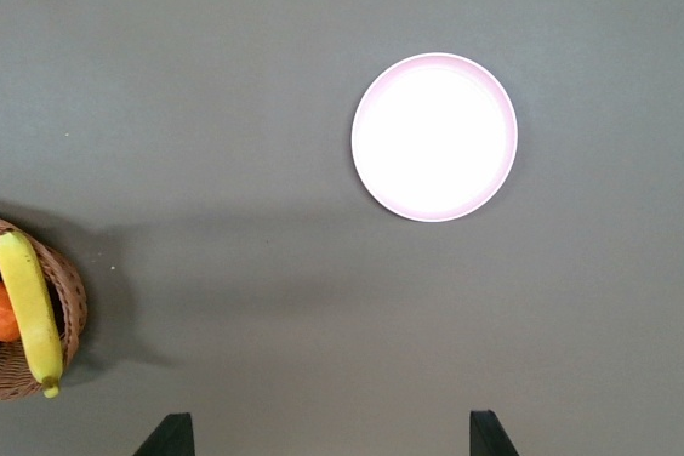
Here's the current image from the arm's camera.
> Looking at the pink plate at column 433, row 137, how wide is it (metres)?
About 0.198 metres across.
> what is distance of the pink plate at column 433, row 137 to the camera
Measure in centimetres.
Around 57.2 centimetres.
